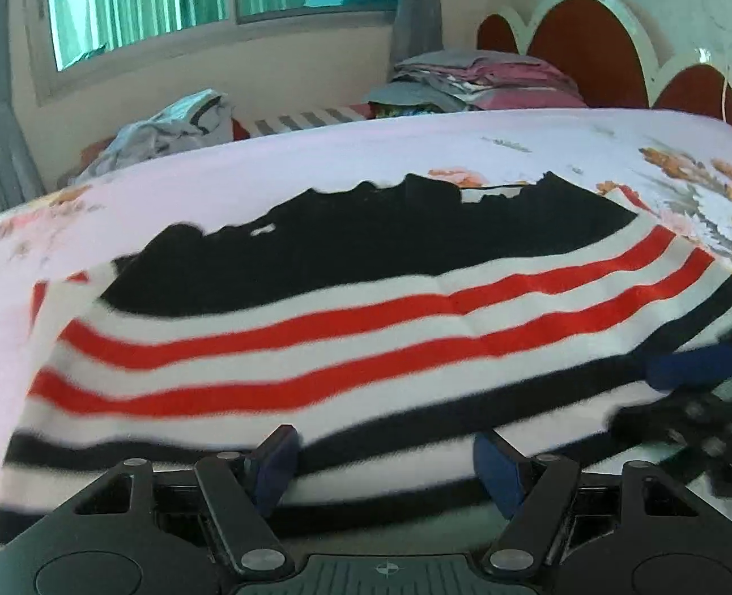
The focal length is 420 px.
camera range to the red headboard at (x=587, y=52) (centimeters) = 121.5
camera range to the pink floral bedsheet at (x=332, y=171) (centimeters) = 39.0
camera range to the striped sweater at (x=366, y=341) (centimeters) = 19.5
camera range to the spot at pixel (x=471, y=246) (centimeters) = 26.7
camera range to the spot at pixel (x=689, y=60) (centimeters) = 85.4
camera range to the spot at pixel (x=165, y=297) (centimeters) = 23.4
